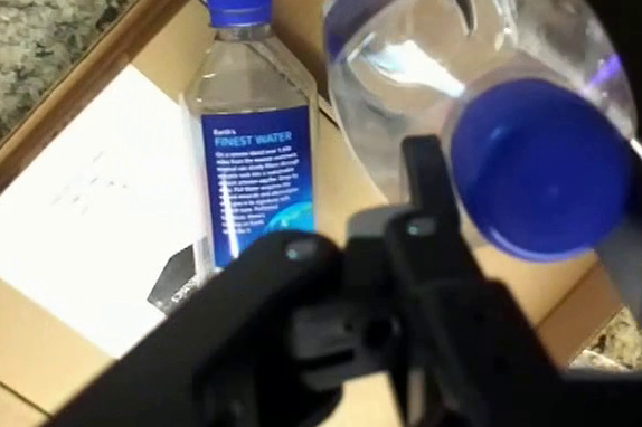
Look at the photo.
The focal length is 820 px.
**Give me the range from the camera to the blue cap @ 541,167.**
I'd estimate 15.0 centimeters.

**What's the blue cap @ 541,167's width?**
It measures about 3.6 centimeters.

